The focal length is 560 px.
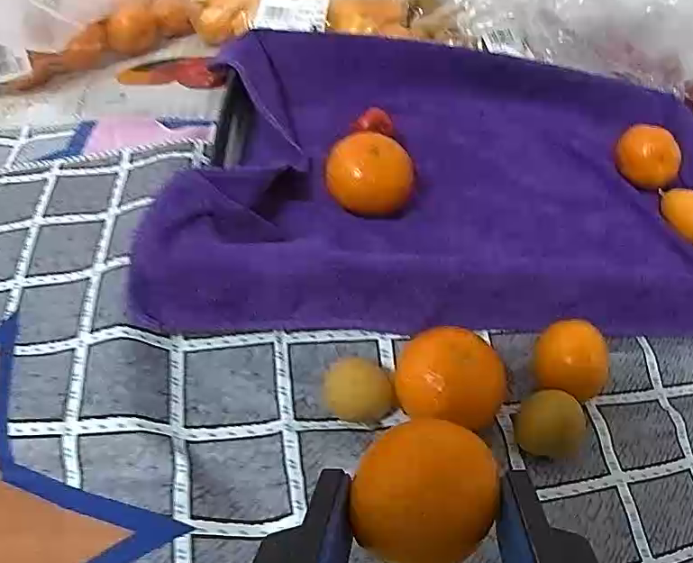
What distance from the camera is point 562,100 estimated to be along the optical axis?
35.8 centimetres

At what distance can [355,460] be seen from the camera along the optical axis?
0.187 metres

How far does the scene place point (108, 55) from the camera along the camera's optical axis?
14.32 inches

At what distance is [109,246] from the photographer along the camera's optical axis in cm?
23.7

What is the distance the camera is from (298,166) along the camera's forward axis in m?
0.279

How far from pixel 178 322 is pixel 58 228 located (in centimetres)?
9.5

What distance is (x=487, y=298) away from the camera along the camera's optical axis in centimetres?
21.6

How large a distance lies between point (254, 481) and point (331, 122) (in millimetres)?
214

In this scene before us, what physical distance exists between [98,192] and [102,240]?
0.039 meters

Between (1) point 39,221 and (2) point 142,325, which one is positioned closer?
(2) point 142,325

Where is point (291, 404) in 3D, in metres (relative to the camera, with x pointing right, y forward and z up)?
(-0.021, 0.200, -0.044)

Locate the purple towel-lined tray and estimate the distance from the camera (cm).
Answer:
[505,260], 21.3 cm

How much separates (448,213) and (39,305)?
7.81 inches

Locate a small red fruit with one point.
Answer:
(376,121)

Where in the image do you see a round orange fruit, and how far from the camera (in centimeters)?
(423,495), 9.7 centimeters

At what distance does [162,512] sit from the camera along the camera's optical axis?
0.534ft

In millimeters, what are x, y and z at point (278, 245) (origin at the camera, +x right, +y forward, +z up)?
(-25, 203, 13)

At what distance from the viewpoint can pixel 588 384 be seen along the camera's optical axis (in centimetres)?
19.8

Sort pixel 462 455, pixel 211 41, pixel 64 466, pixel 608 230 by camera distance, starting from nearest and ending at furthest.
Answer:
pixel 462 455 < pixel 64 466 < pixel 608 230 < pixel 211 41

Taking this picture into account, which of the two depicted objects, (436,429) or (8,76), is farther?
(8,76)
